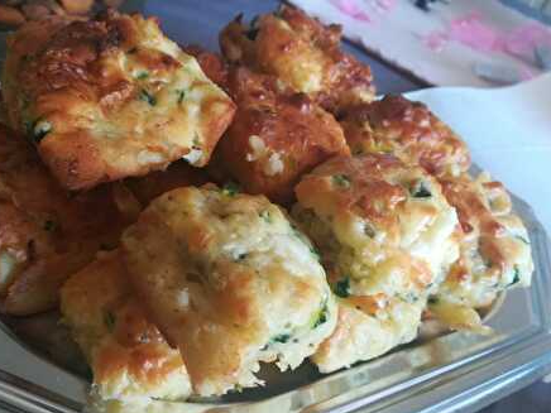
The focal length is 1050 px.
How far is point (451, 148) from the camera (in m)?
0.31
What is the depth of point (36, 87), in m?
0.25
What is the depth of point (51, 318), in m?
0.25
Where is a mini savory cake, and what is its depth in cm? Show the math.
Pixel: (110, 97)
Edge pixels: (4, 72), (226, 125)
Apparent size = sqrt((226 - 4)^2 + (125 - 72)^2) = 228 px
Real size: about 5.5 cm
Distance from the camera = focal length * real size / apparent size = 1050 * 5.5 / 228 = 25.3 cm
